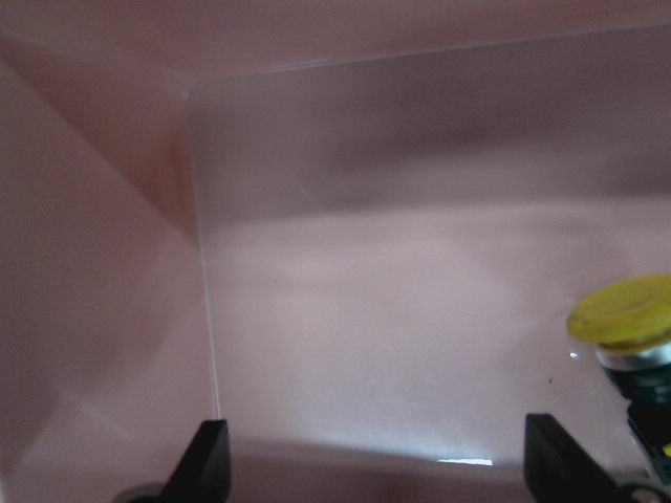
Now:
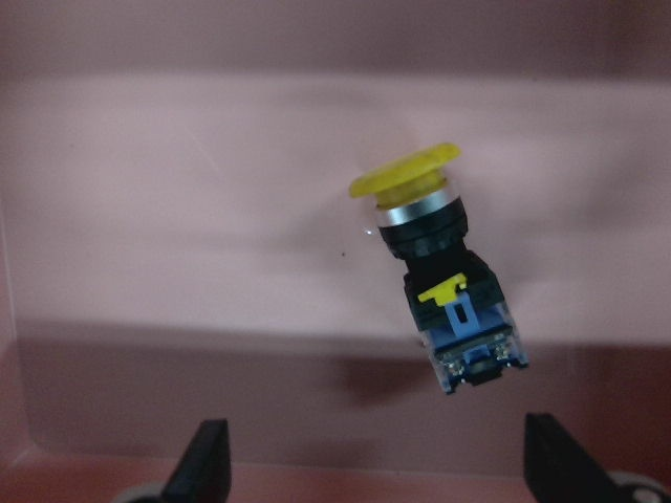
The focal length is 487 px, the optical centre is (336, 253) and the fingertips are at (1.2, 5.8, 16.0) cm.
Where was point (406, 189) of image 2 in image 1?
[644, 337]
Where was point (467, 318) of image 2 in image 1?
out of view
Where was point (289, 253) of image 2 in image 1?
[491, 378]
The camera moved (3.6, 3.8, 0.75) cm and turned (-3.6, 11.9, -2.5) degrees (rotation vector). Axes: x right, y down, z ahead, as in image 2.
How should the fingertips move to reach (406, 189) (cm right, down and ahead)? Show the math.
Same point in image 1: (644, 337)
Lens distortion: small
Corrected for the turn = (644, 337) rotated by (3.6, -11.9, 2.5) degrees = (512, 309)
Parallax in y = 309 - 189 = 120 px
Pixels from centre = 309 - 253 = 56 px
Depth = (focal length * move down - pixels from centre * move ahead) / parallax = (487 * 3.8 - 56 * 0.75) / 120 = (1850.6 - 42) / 120 = 1808.6 / 120 = 15.1 cm
Right of the camera = (x - centre x) * depth / focal length = (406 - 336) * 15.1 / 487 = 2.2 cm
Down from the camera = (y - centre y) * depth / focal length = (189 - 253) * 15.1 / 487 = -2.0 cm
Offset = (right, down, depth) - fingertips = (2.2, -2.0, 15.1) - (1.2, 5.8, 16.0) = (1.0, -7.8, -0.9) cm
Between the fingers? no
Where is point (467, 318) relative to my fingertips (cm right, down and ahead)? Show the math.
Same point in image 1: out of view, so can't triangulate
Depth by eye ~ 15.3 cm
Right of the camera = (x - centre x) * depth / focal length = (467 - 336) * 15.3 / 487 = 4.1 cm
Down from the camera = (y - centre y) * depth / focal length = (318 - 253) * 15.3 / 487 = 2.0 cm
Offset = (right, down, depth) - fingertips = (4.1, 2.0, 15.3) - (1.2, 5.8, 16.0) = (2.9, -3.8, -0.7) cm
Between the fingers? no
